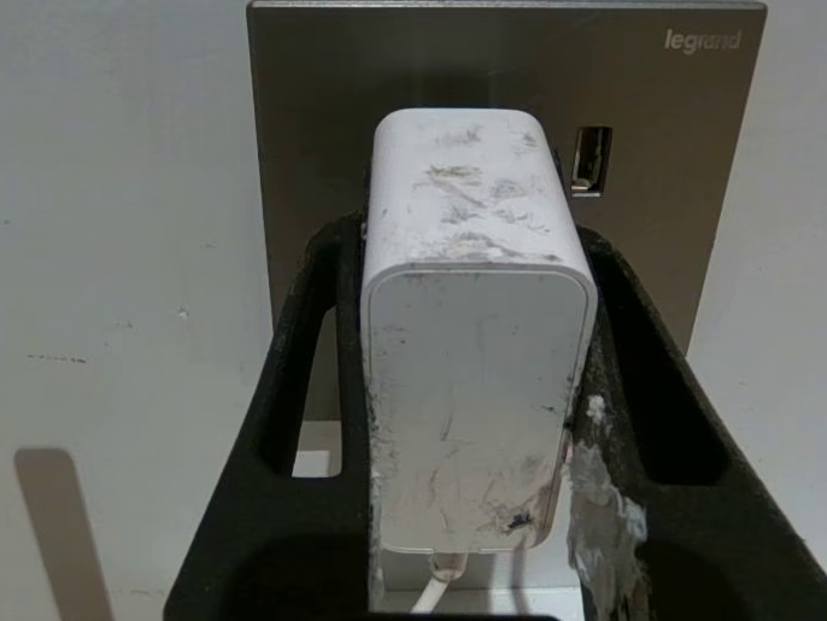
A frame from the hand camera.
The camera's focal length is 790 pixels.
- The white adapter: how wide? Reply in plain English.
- Probably around 3 cm.
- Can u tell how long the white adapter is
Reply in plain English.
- Best guess, 7 cm.
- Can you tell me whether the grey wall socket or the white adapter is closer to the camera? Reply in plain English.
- I'd say the white adapter.
